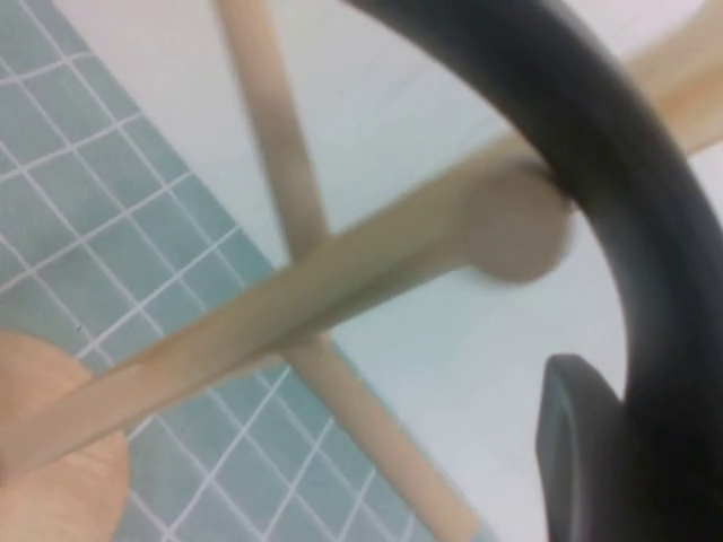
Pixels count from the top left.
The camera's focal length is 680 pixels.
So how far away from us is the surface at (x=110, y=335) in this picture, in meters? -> 0.406 m
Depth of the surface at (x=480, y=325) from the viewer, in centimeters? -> 47.0 cm
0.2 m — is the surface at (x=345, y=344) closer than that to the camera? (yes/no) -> no
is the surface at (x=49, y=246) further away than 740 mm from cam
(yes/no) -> no
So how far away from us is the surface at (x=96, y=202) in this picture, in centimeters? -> 45.0 cm
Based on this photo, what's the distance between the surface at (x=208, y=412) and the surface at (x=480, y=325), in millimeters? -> 190 mm
